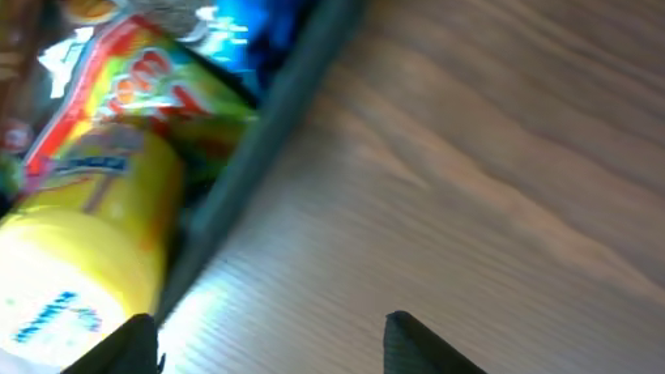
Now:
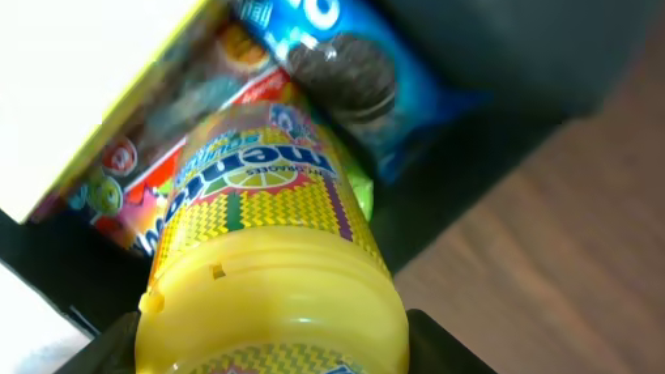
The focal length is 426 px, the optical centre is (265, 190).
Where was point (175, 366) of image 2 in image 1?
moved
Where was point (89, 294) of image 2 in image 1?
out of view
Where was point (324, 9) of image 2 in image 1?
out of view
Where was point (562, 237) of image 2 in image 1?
[511, 127]
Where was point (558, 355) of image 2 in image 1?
[546, 270]
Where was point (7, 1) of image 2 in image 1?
out of view
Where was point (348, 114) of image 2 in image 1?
[191, 39]
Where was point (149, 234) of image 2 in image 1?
hidden
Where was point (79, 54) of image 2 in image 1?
out of view
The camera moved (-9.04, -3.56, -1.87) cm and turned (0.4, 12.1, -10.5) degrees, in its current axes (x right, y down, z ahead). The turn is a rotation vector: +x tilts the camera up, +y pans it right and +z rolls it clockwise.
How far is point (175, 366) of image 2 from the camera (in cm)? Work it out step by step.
In image 1: it moved, so can't triangulate
Depth ≈ 7.2 cm
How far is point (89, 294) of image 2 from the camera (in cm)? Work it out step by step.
In image 1: out of view, so can't triangulate
Depth ≈ 17.3 cm
